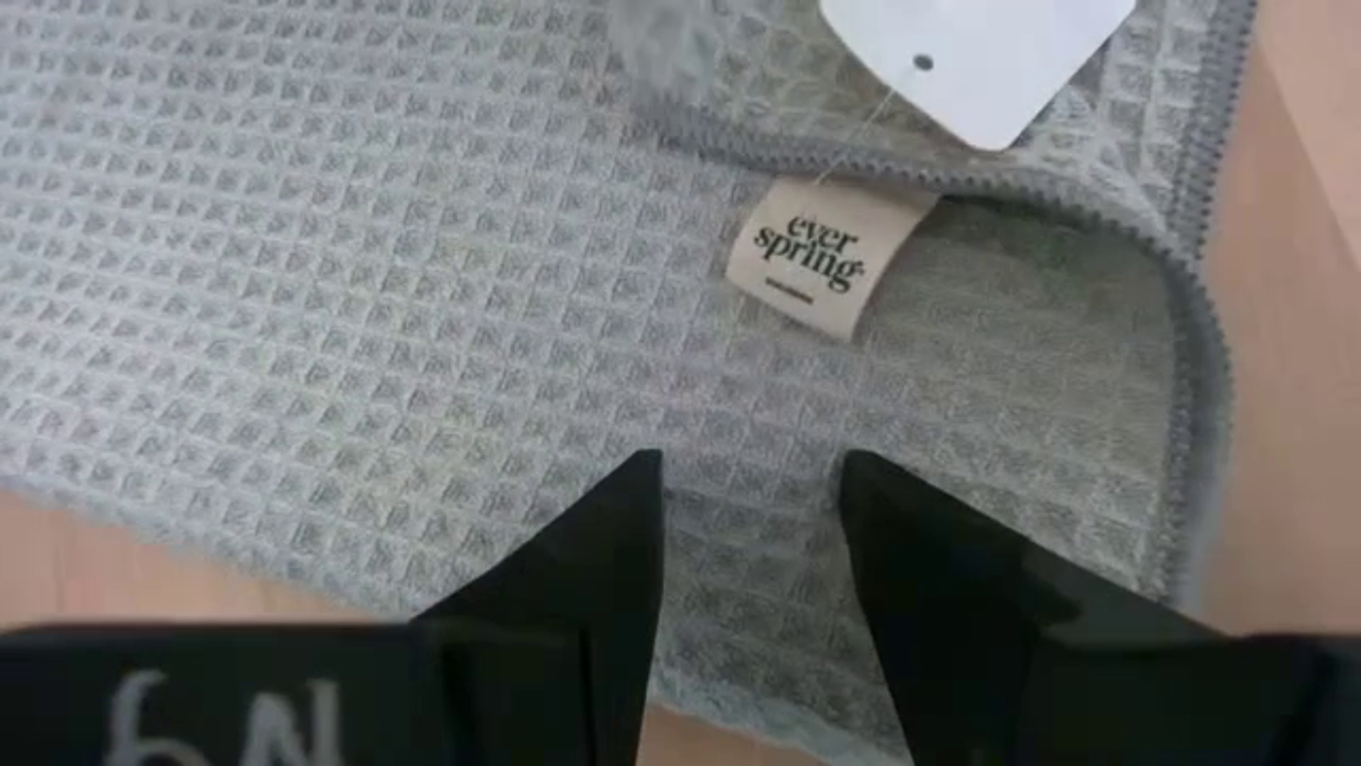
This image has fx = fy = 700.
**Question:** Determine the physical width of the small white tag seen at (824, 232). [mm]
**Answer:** 22

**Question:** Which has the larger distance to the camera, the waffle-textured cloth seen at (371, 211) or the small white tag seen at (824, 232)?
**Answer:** waffle-textured cloth

